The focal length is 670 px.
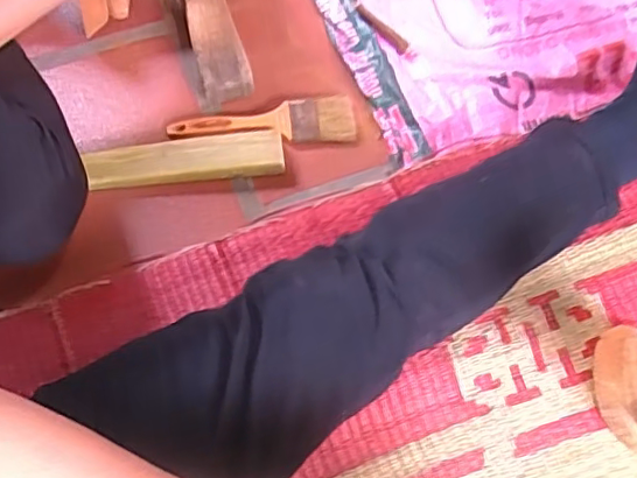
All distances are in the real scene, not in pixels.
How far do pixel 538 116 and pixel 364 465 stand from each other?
37.5cm

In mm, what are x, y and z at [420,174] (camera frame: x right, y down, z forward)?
(94, -59, 642)

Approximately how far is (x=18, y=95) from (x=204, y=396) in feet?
0.947

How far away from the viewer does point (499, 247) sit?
548 mm

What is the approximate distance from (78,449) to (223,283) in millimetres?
269

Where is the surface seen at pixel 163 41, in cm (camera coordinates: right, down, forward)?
(-16.4, -20.7, 71.0)

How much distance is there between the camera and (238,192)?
0.637 metres

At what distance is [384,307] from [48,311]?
29.5 centimetres

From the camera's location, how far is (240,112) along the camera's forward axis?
675 millimetres

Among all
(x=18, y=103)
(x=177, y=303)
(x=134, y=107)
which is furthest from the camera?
(x=134, y=107)

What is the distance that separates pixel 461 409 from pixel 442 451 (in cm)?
3.8

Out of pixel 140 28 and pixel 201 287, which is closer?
pixel 201 287

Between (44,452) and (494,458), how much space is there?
1.184 feet

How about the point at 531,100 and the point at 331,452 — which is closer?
the point at 331,452

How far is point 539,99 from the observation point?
0.680m

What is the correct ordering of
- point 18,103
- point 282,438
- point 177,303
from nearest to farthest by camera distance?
point 282,438 → point 18,103 → point 177,303

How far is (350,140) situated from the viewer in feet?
2.175

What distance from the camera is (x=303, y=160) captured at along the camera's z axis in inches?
25.62

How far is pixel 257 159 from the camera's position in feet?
2.064

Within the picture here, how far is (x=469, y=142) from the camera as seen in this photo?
0.655 metres

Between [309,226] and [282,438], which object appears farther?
[309,226]

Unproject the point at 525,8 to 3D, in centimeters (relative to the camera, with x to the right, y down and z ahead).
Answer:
(20.9, -23.3, 71.6)

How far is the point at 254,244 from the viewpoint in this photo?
1.996 ft
